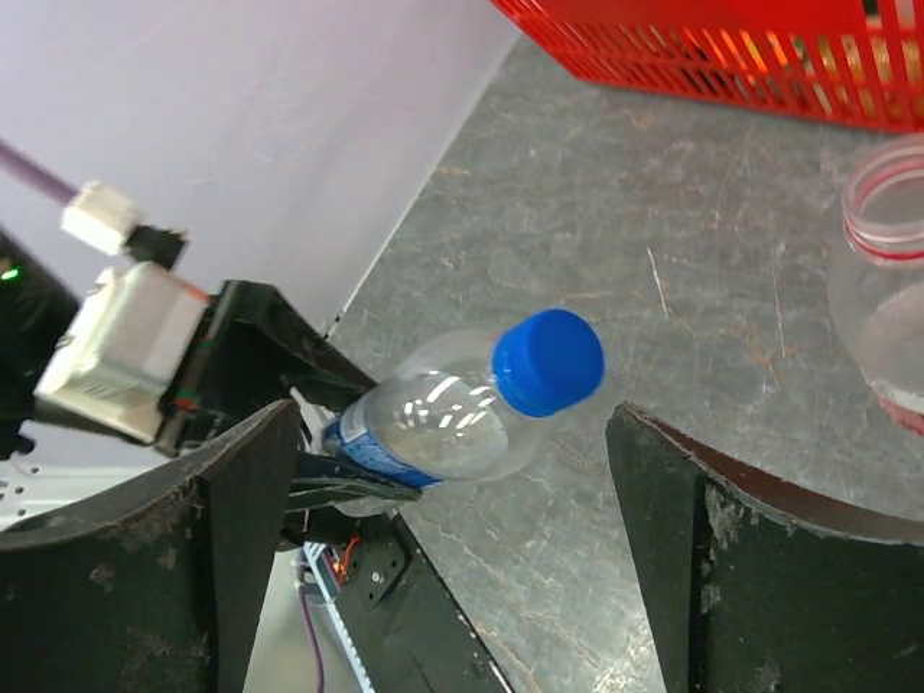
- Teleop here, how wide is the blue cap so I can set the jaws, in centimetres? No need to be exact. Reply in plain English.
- 3 cm, roughly.
